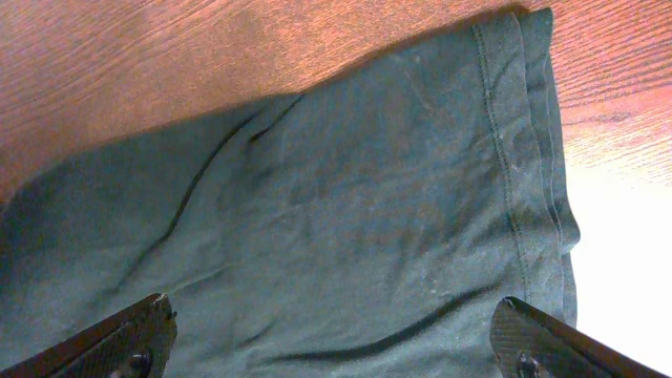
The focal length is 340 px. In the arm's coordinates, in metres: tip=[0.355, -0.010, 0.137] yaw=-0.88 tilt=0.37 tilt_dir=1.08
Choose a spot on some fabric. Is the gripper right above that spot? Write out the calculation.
Fabric: pixel (337, 215)
Going straight down, the gripper lands at: (364, 219)
Error right in the image ≈ -0.020 m
Error up in the image ≈ 0.002 m
Image right, in the arm's axes = (cos(yaw), sin(yaw)) = (cos(-0.88), sin(-0.88)) = (0.637, -0.771)
Image up, in the arm's axes = (-sin(yaw), cos(yaw)) = (0.771, 0.637)
Move = error right × image right + error up × image up = -0.020 × (0.637, -0.771) + 0.002 × (0.771, 0.637) = (-0.011, 0.017) m
Target = tip + move = (0.355, -0.010) + (-0.011, 0.017) = (0.344, 0.007) m
Length of the move = √((-0.011)² + 0.017²) = 0.02025 m
Lined up (within 0.02 m)? 0.02025 ≥ 0.02, so no
